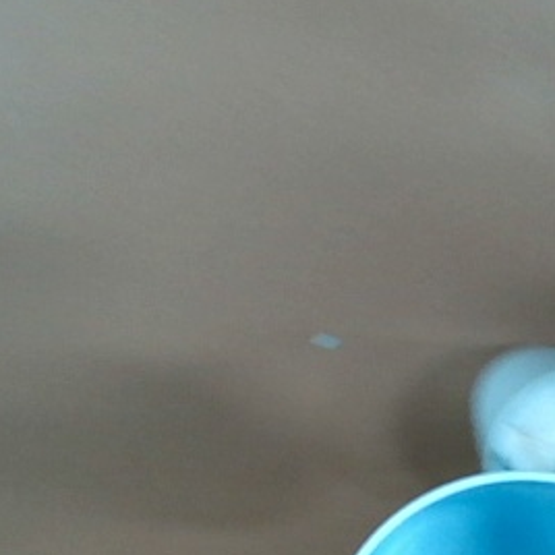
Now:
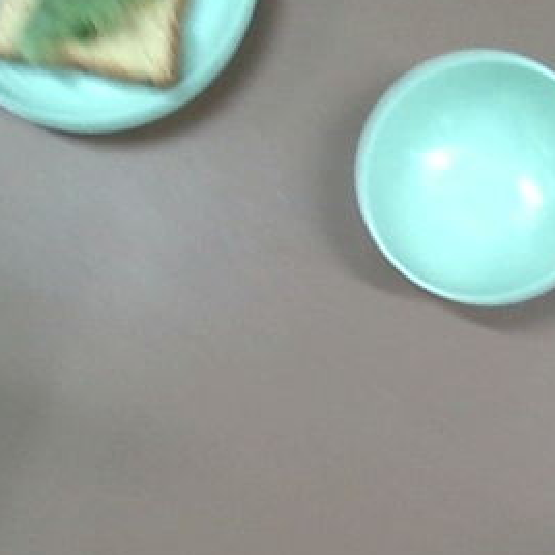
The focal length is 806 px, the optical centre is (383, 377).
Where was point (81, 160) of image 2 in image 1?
out of view
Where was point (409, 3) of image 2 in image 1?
out of view
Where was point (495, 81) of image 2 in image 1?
out of view
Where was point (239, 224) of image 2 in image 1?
out of view
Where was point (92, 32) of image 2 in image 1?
out of view
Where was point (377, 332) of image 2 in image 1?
out of view
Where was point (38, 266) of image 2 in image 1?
out of view
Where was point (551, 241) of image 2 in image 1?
out of view
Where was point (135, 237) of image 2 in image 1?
out of view
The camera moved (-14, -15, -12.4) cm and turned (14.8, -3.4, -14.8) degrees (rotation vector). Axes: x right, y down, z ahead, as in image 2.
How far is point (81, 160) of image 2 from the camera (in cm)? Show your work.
Match in image 1: out of view, so can't triangulate
Estimated depth ≈ 48.8 cm
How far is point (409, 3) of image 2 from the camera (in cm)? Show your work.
Match in image 1: out of view, so can't triangulate
Estimated depth ≈ 48.2 cm
